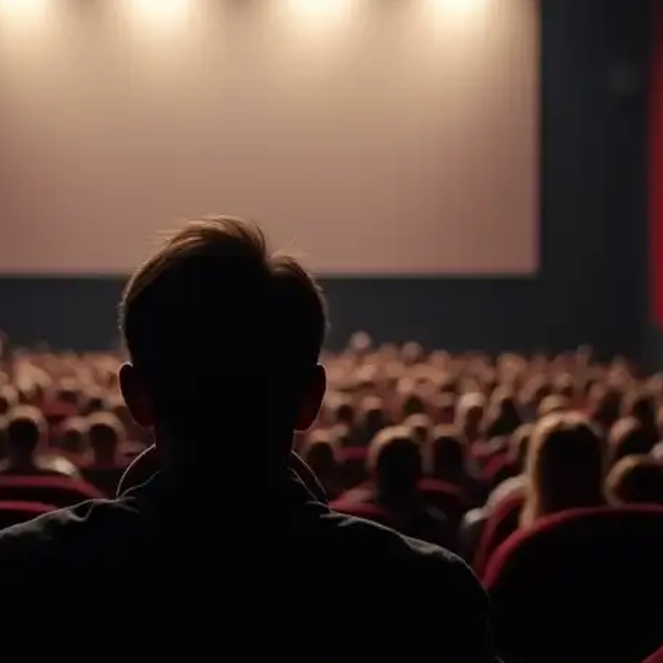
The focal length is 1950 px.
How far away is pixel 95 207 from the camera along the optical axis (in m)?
21.4

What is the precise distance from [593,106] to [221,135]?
4.46 metres

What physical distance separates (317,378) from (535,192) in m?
20.1

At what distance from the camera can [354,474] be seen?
7.94 meters

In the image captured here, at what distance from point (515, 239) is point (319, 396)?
20.2 meters

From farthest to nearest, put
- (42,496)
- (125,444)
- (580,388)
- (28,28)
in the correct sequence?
(28,28) > (580,388) > (125,444) > (42,496)

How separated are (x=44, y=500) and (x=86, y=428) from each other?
356 cm

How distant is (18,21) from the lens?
69.5ft

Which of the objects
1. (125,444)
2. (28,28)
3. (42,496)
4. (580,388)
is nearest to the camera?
(42,496)

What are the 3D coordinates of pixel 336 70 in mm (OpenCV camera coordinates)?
(55, -2850, 21245)

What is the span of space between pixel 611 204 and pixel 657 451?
14469 mm

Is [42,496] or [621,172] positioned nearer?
[42,496]

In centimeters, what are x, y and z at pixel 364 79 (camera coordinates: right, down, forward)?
(36, -275, 2125)

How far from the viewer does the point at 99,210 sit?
2143 cm

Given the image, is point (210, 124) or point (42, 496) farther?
point (210, 124)

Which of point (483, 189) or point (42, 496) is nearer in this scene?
point (42, 496)

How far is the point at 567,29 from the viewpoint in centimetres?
2251

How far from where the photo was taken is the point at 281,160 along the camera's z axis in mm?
21367

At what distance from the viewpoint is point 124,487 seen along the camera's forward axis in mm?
1852

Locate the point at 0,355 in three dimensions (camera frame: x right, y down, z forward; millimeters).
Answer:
(-3169, 231, 18528)

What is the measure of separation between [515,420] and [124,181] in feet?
40.3

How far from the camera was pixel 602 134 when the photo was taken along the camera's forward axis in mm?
22697

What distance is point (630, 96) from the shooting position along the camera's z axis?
22.6m
